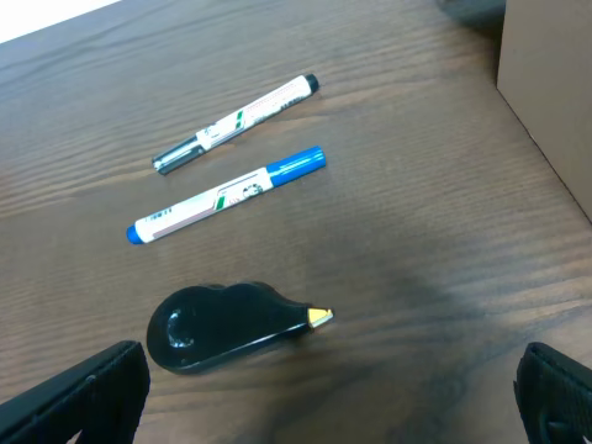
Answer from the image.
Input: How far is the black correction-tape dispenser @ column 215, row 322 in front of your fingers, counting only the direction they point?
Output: I'd say 3.6in.
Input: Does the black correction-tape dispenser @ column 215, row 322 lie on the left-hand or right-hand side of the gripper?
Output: left
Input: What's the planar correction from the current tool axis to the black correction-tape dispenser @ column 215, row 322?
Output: It's 2.3in to the left and 2.5in down.
